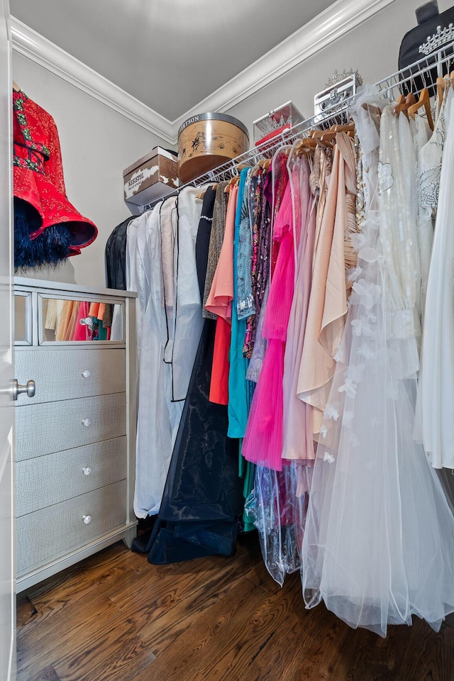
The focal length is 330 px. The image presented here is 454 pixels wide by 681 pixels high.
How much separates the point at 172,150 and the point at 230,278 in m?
1.51

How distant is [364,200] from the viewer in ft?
3.14

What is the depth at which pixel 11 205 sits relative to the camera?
0.79 meters

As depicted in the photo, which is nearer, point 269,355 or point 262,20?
point 269,355

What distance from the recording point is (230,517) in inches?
51.1

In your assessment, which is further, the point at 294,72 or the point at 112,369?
the point at 294,72

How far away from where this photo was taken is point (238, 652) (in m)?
0.95

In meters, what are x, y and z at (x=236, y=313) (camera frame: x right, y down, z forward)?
(0.03, -0.10, 1.20)

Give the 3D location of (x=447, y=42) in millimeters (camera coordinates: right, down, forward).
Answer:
(619, -839, 936)

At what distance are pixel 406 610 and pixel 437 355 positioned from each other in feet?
1.91

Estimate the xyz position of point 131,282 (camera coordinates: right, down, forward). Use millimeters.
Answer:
(-458, -277, 1598)

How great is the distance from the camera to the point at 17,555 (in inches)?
42.7

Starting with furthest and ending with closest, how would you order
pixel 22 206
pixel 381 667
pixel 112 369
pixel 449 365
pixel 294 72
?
pixel 294 72 > pixel 112 369 > pixel 22 206 > pixel 381 667 > pixel 449 365

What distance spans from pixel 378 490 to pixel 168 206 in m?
1.33

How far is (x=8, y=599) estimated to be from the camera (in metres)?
0.63

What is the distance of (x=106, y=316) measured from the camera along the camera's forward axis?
1412mm

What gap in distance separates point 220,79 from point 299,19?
51 cm

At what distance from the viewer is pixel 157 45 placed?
5.57 ft

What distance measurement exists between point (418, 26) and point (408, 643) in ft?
6.03

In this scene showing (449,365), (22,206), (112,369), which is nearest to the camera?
(449,365)

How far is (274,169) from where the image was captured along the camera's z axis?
1.16 m

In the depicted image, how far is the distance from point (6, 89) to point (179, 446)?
1148 millimetres

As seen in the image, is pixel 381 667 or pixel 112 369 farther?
pixel 112 369
